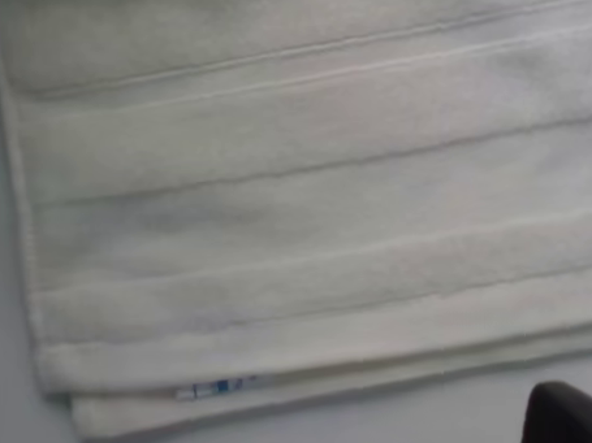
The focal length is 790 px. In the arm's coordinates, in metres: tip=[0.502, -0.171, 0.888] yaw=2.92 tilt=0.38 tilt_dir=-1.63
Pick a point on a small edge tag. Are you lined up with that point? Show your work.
Small edge tag: pixel (217, 385)
Where the gripper would land: (213, 284)
Error right in the image ≈ 0.001 m
Error up in the image ≈ -0.034 m
Image right, in the arm's axes = (cos(yaw), sin(yaw)) = (cos(2.92), sin(2.92)) = (-0.976, 0.220)
Image up, in the arm's axes = (-sin(yaw), cos(yaw)) = (-0.220, -0.976)
Move = error right * image right + error up * image up = 0.001 * (-0.976, 0.220) + (-0.034) * (-0.220, -0.976) = (0.007, 0.033) m
Target = tip + move = (0.502, -0.171) + (0.007, 0.033) = (0.509, -0.138) m
Length of the move = sqrt(0.007^2 + 0.033^2) = 0.034 m
Lined up (within 0.02 m)? 0.034 >= 0.02, so no
